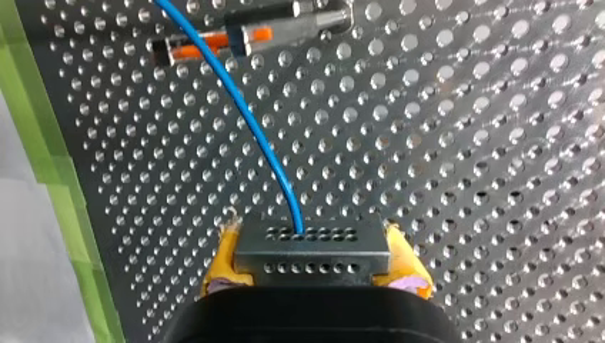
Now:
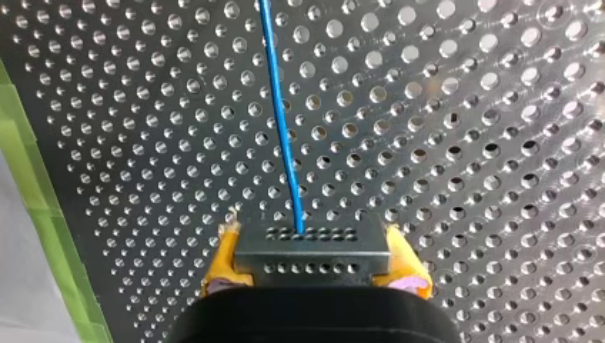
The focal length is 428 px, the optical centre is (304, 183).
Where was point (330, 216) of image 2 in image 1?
hidden
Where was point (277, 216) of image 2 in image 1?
hidden
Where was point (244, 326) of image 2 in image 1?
on the gripper
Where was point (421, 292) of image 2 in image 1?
on the gripper
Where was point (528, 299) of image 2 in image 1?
out of view
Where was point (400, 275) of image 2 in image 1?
on the gripper
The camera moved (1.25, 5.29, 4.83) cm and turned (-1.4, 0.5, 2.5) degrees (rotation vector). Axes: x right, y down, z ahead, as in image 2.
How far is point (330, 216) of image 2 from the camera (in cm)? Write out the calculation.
Match in image 1: hidden, so can't triangulate
Depth by eye ≈ 30.0 cm
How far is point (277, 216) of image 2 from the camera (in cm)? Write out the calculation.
Match in image 1: hidden, so can't triangulate
Depth by eye ≈ 31.1 cm
